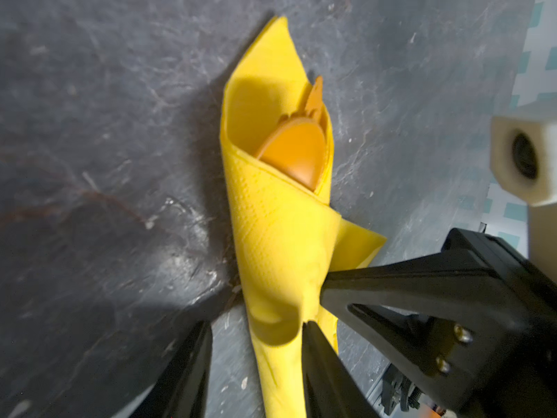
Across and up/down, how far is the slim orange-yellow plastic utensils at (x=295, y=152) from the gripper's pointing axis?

1.6 cm right / 6.5 cm up

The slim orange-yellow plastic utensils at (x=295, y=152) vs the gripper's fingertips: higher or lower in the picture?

higher

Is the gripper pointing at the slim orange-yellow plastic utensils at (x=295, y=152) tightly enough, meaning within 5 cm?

no

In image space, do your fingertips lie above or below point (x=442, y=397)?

above

